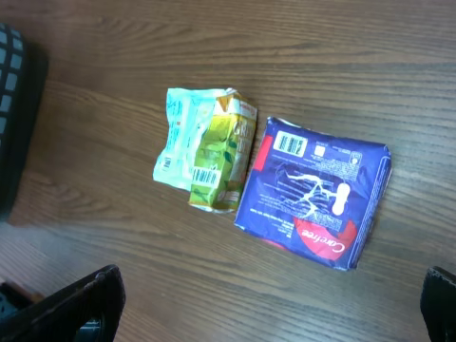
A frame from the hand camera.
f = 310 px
In a mirror-image copy of this photo, is the green packet at pixel [202, 160] to the right or left of the purple packet at pixel [318, 176]?
=> right
Is the green packet at pixel [202, 160]'s pixel column index in the image lower than the purple packet at pixel [318, 176]'s?
=> yes
